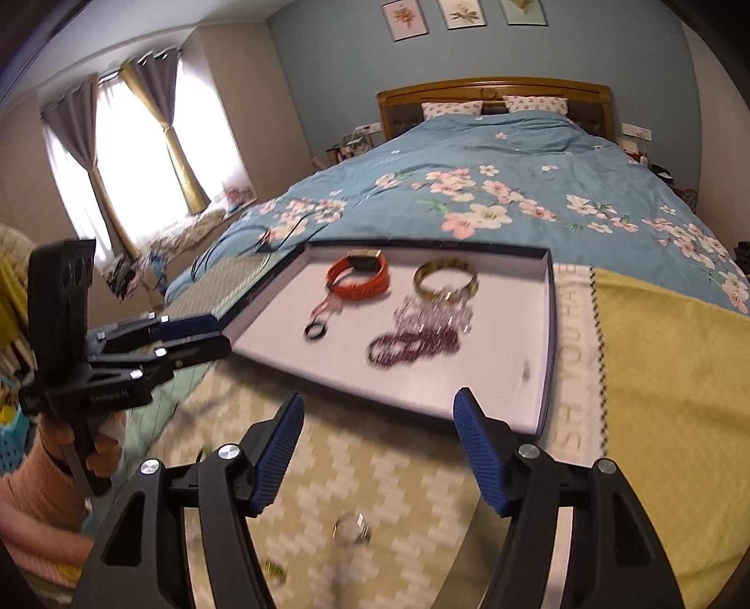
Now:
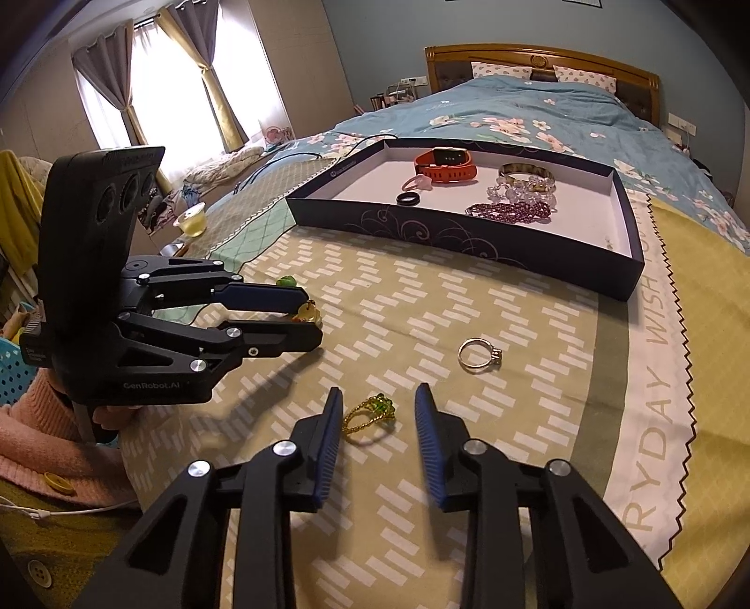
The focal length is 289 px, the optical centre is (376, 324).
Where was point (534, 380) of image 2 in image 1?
[398, 555]
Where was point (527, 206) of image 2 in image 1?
[432, 334]
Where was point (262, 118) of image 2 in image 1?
[224, 178]
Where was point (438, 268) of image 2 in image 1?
[329, 428]
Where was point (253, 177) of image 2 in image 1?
[208, 255]
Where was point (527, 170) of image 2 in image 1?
[448, 265]
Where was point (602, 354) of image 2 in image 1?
[478, 526]
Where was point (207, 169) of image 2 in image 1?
[172, 235]
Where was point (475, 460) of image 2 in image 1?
on the gripper
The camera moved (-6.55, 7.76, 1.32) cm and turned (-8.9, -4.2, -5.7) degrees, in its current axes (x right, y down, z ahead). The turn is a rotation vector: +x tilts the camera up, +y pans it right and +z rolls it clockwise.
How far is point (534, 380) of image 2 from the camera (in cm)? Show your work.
Same point in image 1: (398, 555)
Lens distortion: too large to triangulate
Depth ≈ 12.1 cm
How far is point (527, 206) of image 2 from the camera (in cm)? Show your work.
Same point in image 1: (432, 334)
Lens distortion: too large to triangulate
Depth ≈ 20.8 cm
